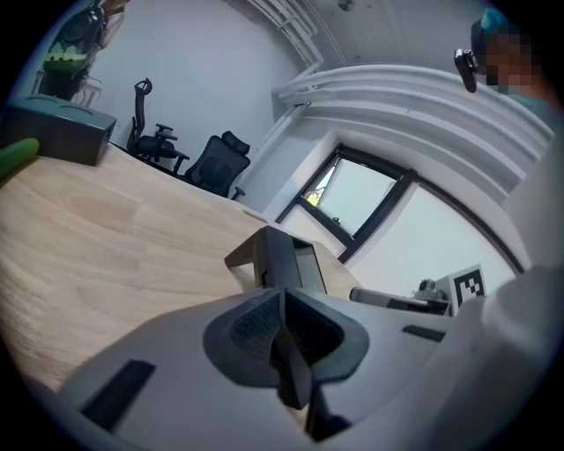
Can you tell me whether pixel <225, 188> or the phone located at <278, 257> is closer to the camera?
Going with the phone located at <278, 257>.

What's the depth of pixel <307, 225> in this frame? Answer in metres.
The depth is 1.441 metres.

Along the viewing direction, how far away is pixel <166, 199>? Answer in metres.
Roughly 0.202 metres.

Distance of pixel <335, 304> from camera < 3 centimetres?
No

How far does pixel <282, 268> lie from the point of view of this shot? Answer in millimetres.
That's 136 millimetres.

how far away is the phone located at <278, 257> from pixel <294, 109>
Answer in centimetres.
Approximately 205.0 centimetres.

